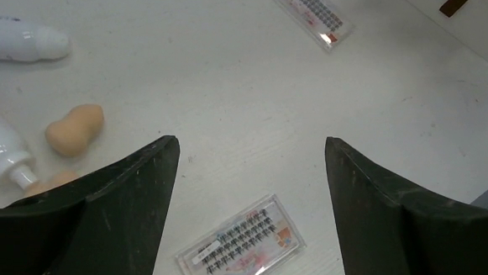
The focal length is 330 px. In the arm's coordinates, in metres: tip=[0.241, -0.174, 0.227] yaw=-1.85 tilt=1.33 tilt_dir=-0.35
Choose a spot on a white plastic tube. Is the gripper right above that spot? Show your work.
White plastic tube: at (25, 42)
Going straight down, the gripper lands at: (202, 208)
Gap right in the image: about -0.192 m
Gap up in the image: about 0.148 m
Image right, in the arm's axes = (cos(yaw), sin(yaw)) = (cos(-1.85), sin(-1.85)) = (-0.276, -0.961)
Image up, in the arm's axes = (-sin(yaw), cos(yaw)) = (0.961, -0.276)
Move = gap right * image right + gap up * image up = -0.192 * (-0.276, -0.961) + 0.148 * (0.961, -0.276) = (0.195, 0.144) m
Goal = tip + move = (0.241, -0.174) + (0.195, 0.144) = (0.436, -0.030) m
Distance to move = sqrt(0.195^2 + 0.144^2) = 0.242 m
Lined up (within 0.02 m)? 0.242 >= 0.02, so no
